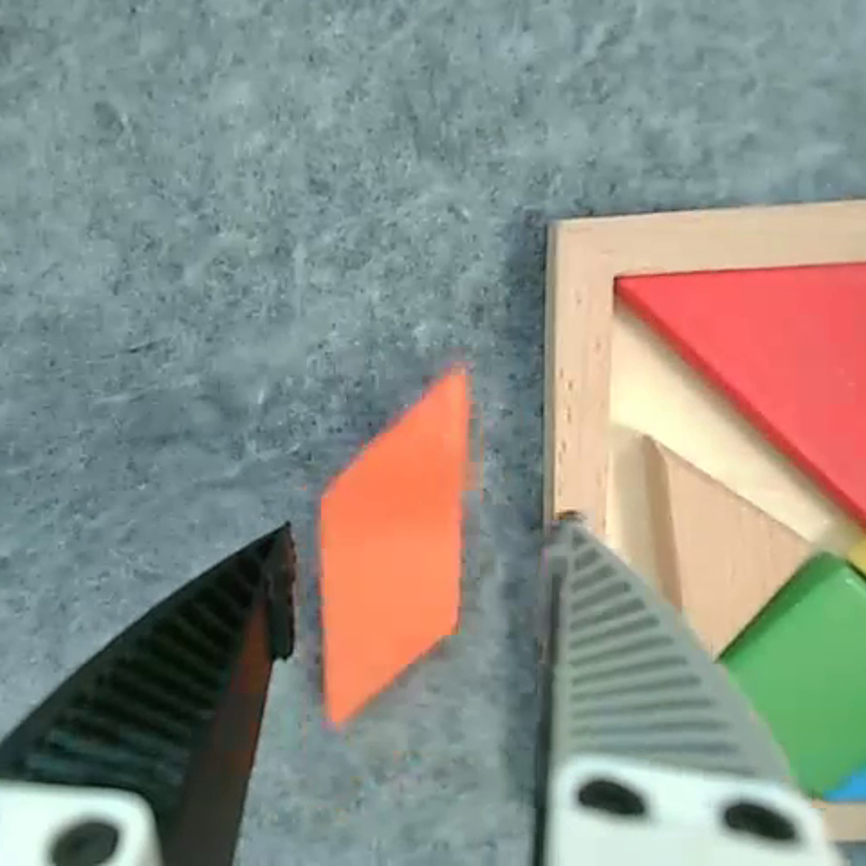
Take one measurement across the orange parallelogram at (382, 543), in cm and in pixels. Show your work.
Real span ≈ 2.7 cm
Endpoints: (320, 543), (464, 543)
Span in the image = 464 - 320 = 144 px
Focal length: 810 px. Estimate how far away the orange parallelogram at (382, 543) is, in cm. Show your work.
Distance = focal length × real span / span in the image = 810 × 2.7 / 144 = 15.2 cm
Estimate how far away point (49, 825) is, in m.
0.072
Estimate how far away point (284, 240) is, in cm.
14.3
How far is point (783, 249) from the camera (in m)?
0.131
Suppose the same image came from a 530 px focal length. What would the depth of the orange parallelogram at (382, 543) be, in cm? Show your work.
Distance = focal length × real span / span in the image = 530 × 2.7 / 144 = 9.9 cm
